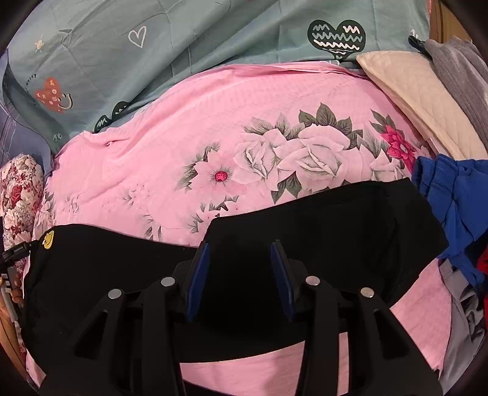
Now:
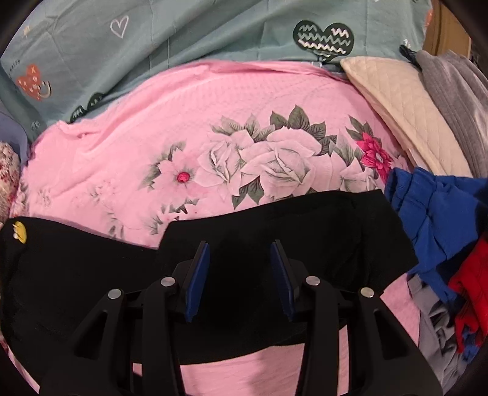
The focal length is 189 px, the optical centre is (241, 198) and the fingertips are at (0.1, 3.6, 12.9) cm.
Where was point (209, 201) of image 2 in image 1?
[250, 197]
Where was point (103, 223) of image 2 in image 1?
[139, 225]
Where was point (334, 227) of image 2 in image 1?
[370, 215]
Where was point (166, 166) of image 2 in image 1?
[203, 166]
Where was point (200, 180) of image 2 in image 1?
[238, 178]
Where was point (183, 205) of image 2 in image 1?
[223, 203]
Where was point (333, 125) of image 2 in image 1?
[358, 120]
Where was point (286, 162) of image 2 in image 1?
[319, 157]
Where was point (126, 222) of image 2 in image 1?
[163, 223]
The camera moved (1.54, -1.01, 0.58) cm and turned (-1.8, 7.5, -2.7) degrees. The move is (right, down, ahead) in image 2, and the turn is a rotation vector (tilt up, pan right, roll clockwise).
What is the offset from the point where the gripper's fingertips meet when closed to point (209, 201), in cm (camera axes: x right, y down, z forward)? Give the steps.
Same point in image 1: (250, 197)
Lens distortion: small
Without the rotation = (250, 197) rotated by (1.8, -7.5, 2.7) degrees = (225, 191)
Parallax in x = 225 - 209 = 16 px
Pixels from centre = 225 - 241 = -16 px
Depth = (focal length * move right - pixels from centre * move ahead) / parallax = (189 * 1.54 - (-16) * 0.58) / 16 = (291.06 - (-9.28)) / 16 = 300.34 / 16 = 18.8 cm
Right of the camera = (x - centre x) * depth / focal length = (209 - 241) * 18.8 / 189 = -3.2 cm
Down from the camera = (y - centre y) * depth / focal length = (201 - 198) * 18.8 / 189 = 0.3 cm
Offset = (right, down, depth) - fingertips = (-3.2, 0.3, 18.8) - (0.1, 3.6, 12.9) = (-3.3, -3.3, 5.9) cm
Between the fingers? no
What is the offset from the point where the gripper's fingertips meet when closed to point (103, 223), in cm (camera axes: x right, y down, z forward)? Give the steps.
Same point in image 1: (139, 225)
Lens distortion: too large to triangulate
Depth by eye ~ 18.9 cm
Right of the camera ~ -17.4 cm
Down from the camera ~ 3.2 cm
Offset = (right, down, depth) - fingertips = (-17.4, 3.2, 18.9) - (0.1, 3.6, 12.9) = (-17.5, -0.4, 6.0) cm
Between the fingers? no
